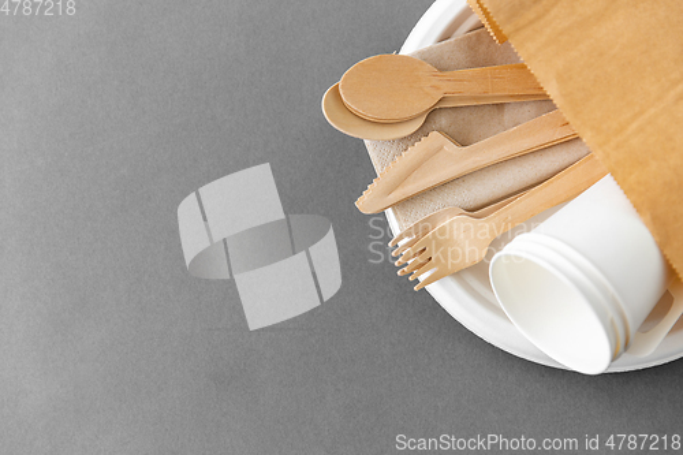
the brown paper napkin at (473, 133)_width: 8.5 centimeters
